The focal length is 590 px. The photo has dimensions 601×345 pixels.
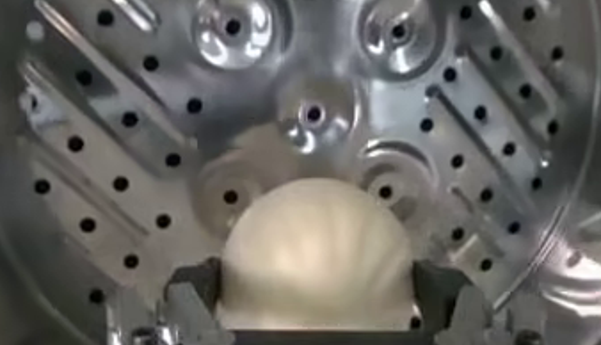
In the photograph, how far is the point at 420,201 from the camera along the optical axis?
28.2 cm

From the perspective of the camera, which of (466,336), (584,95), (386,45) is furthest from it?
(584,95)

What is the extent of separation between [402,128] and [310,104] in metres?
0.045

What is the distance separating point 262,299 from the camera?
0.220m

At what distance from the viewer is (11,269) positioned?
0.782 feet

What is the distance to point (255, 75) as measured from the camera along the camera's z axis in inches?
9.77

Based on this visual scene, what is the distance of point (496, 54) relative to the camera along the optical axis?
10.65 inches

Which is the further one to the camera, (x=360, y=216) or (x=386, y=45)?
(x=386, y=45)

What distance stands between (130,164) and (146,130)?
0.64 inches

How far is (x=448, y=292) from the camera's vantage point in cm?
19.8

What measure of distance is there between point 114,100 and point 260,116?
6.1 cm

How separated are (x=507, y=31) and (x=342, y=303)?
144 mm

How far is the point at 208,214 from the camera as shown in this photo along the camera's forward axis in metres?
0.263

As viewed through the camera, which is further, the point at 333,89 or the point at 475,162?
the point at 475,162

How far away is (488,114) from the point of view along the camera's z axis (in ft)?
0.907

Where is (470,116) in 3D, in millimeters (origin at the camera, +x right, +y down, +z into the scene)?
(79, -26, 275)

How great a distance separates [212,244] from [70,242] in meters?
0.061

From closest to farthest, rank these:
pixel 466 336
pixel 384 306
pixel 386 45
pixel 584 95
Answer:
pixel 466 336 → pixel 384 306 → pixel 386 45 → pixel 584 95

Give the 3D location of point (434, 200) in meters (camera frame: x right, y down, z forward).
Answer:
(0.064, 0.013, 0.283)

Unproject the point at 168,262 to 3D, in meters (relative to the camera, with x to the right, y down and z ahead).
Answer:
(-0.059, 0.040, 0.265)

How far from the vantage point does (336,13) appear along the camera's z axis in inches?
9.72

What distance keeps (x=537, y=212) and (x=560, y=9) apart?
0.099 m

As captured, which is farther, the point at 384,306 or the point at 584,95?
the point at 584,95
